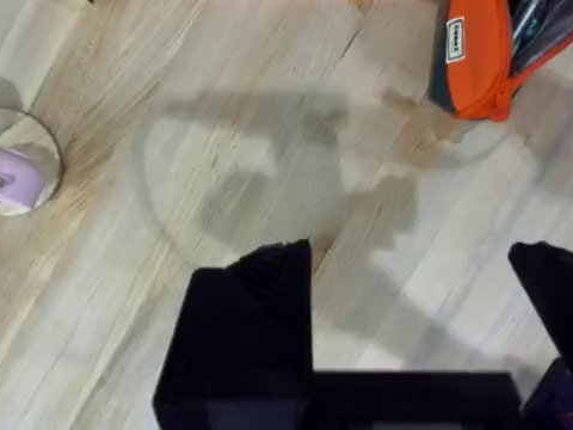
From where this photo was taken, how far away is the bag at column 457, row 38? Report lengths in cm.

39.0 cm

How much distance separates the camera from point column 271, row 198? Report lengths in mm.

445 mm

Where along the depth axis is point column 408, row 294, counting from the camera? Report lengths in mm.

460 mm

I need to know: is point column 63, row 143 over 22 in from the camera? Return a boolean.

False

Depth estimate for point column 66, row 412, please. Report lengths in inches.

18.3 in

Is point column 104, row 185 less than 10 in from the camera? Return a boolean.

False

